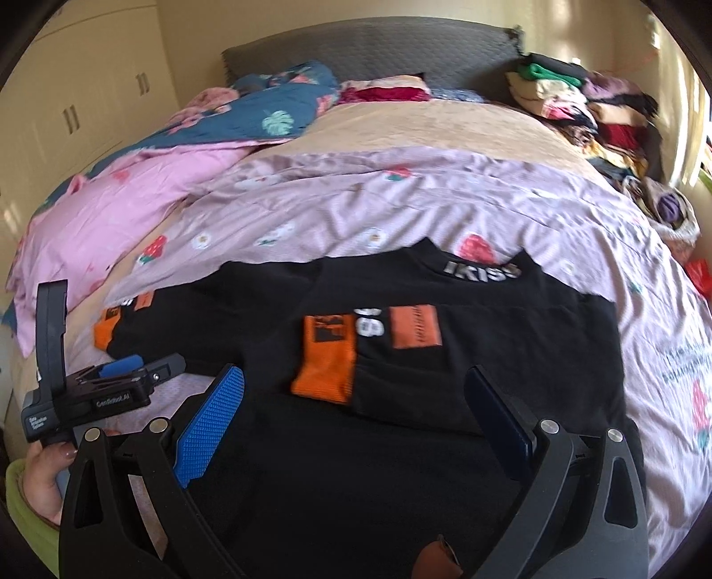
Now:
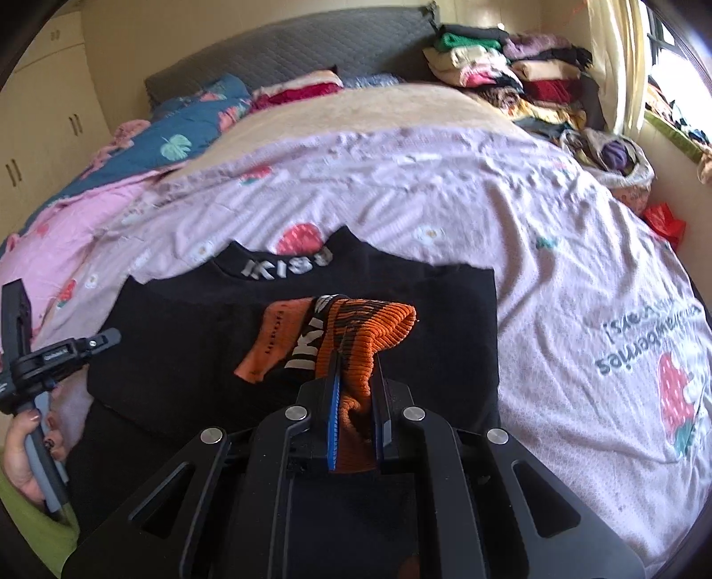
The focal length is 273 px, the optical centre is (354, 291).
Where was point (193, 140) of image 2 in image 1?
[295, 119]
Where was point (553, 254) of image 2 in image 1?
[641, 298]
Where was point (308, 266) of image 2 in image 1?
[502, 276]
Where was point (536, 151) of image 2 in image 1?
[620, 204]
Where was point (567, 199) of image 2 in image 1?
[644, 254]
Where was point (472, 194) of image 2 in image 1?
[588, 239]
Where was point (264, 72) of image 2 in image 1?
[351, 65]
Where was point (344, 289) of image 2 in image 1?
[534, 301]
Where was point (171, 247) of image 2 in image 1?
[327, 225]
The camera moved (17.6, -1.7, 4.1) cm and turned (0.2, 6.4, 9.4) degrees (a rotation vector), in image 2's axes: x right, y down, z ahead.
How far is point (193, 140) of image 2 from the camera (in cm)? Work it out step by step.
In image 1: (295, 119)
Lens distortion: too large to triangulate
Depth ≈ 73.7 cm
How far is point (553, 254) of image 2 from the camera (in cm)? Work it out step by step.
In image 1: (641, 298)
Lens distortion: too large to triangulate
Depth ≈ 22.9 cm
